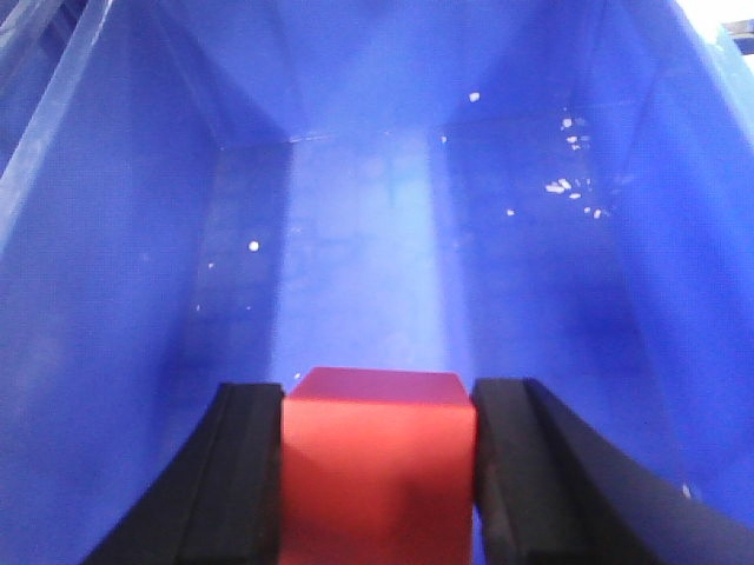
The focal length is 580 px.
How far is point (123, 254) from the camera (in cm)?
35.0
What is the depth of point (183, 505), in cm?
7.3
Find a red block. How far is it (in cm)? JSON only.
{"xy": [378, 441], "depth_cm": 9.4}
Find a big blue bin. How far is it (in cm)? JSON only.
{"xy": [260, 191], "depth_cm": 49.1}
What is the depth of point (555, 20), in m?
0.439
